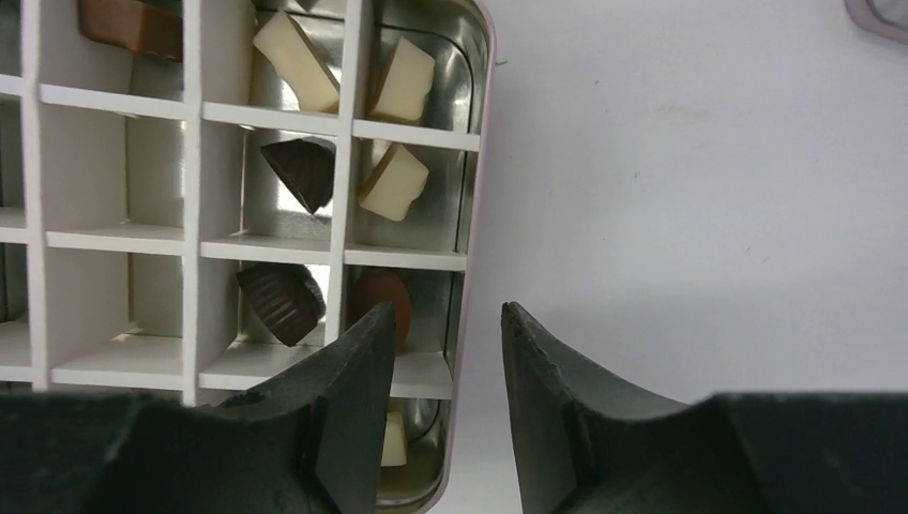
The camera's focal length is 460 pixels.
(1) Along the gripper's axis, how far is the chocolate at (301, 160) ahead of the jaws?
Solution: Depth-wise, along the approach, the chocolate at (301, 160) lies in front of the fingers by 5.3 centimetres.
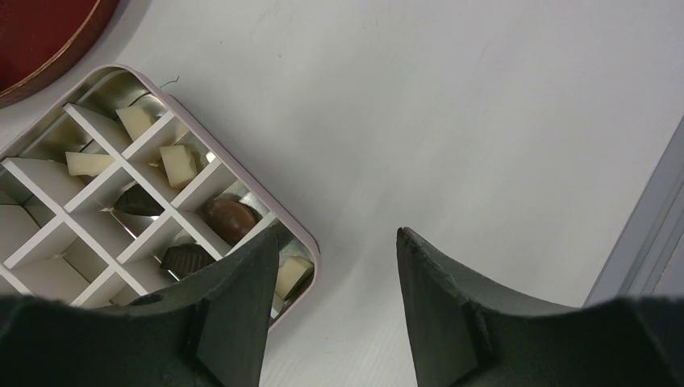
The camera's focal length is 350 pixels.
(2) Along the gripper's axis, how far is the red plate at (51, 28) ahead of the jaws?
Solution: Depth-wise, along the approach, the red plate at (51, 28) lies in front of the fingers by 16.8 centimetres.
